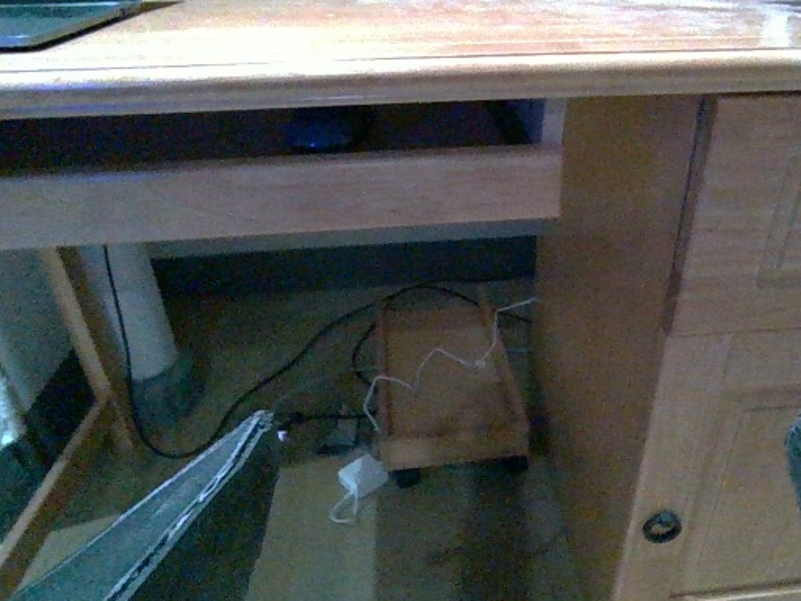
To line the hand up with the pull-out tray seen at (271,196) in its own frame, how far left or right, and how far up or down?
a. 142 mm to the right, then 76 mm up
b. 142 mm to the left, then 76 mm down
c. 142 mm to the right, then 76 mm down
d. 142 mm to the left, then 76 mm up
b
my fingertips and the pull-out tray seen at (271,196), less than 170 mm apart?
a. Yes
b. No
b
